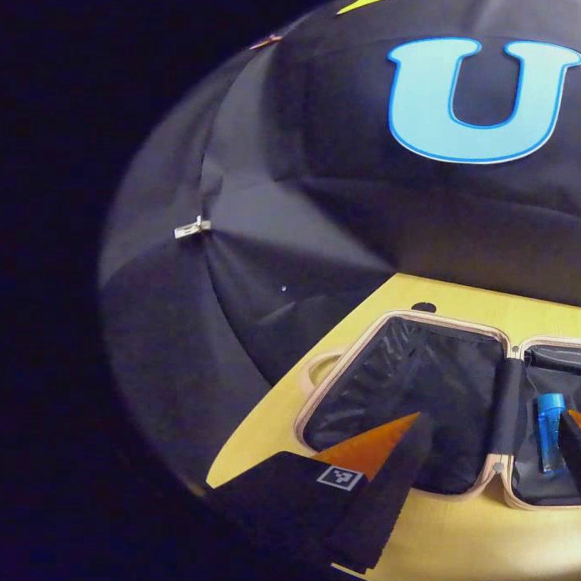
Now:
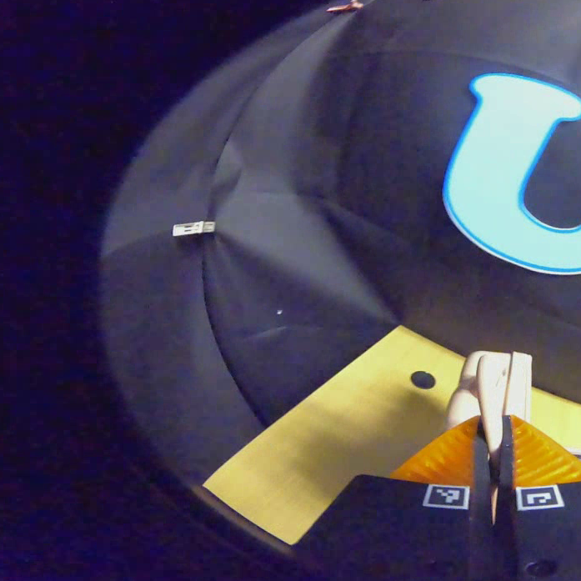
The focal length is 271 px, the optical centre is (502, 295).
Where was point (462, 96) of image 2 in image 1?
[384, 65]
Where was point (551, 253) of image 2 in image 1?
[494, 146]
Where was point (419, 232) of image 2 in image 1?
[382, 171]
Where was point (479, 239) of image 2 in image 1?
[428, 153]
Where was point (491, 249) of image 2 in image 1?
[441, 157]
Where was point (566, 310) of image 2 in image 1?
[529, 198]
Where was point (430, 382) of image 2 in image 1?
[431, 308]
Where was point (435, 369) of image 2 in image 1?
[435, 299]
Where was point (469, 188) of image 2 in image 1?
[409, 120]
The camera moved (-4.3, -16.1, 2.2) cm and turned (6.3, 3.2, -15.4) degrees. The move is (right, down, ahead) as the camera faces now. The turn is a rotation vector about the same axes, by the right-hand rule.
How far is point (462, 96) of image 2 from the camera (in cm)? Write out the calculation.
Match in image 1: (384, 65)
Lens distortion: too large to triangulate
Depth by eye ≈ 29.4 cm
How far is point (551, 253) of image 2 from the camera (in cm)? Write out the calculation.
Match in image 1: (494, 146)
Lens distortion: too large to triangulate
Depth by eye ≈ 40.3 cm
